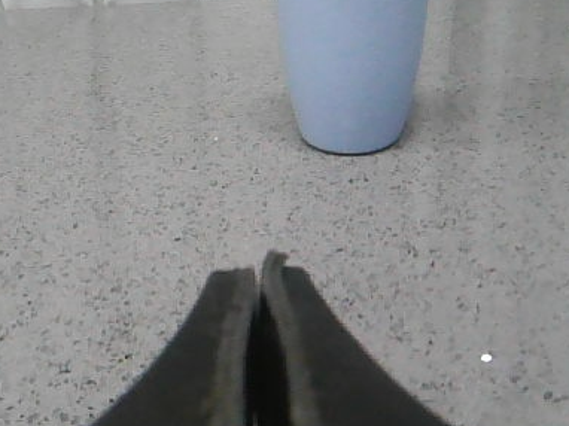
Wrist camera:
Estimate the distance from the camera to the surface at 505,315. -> About 257 mm
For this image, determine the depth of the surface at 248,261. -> About 291 mm
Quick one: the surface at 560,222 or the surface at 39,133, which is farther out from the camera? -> The surface at 39,133
